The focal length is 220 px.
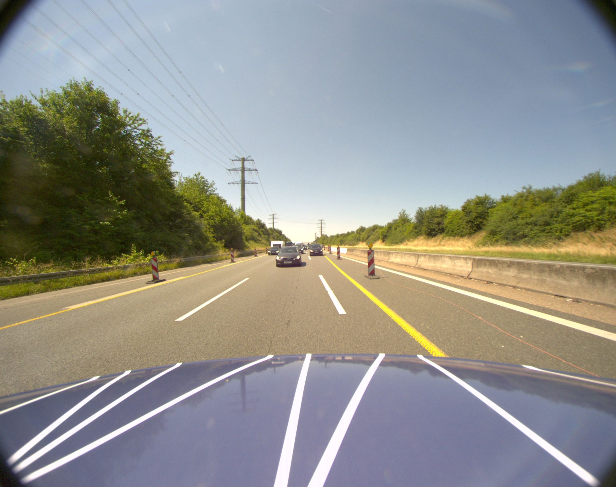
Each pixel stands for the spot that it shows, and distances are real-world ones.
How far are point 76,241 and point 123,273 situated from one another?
5136 mm

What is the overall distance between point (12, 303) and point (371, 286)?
13.1 metres

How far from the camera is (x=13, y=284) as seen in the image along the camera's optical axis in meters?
8.25

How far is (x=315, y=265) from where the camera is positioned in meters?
16.9

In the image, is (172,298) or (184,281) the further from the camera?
(184,281)

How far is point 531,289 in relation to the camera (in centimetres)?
608

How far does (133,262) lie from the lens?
1422cm

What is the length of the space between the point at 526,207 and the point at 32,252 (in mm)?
48028

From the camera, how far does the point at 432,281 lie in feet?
27.8

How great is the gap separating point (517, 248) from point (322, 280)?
90.2 ft

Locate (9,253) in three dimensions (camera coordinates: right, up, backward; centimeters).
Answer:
(-1476, -37, -1066)

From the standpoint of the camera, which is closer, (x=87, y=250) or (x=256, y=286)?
(x=256, y=286)

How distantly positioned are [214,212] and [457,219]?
45450 mm

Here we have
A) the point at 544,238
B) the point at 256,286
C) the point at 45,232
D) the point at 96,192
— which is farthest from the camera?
the point at 544,238

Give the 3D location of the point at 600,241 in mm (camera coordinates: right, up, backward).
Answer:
(27862, 407, -20665)

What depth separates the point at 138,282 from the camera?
37.7 feet

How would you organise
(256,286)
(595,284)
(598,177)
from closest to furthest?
(595,284) < (256,286) < (598,177)

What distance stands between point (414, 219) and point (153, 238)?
58961 millimetres

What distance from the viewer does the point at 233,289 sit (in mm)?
8584

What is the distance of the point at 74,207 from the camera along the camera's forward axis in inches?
626

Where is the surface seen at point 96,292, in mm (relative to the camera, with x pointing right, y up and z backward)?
(-8952, -1961, -9118)

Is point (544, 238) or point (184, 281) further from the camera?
point (544, 238)

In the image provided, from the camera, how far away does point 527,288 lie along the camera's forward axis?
6.14 meters
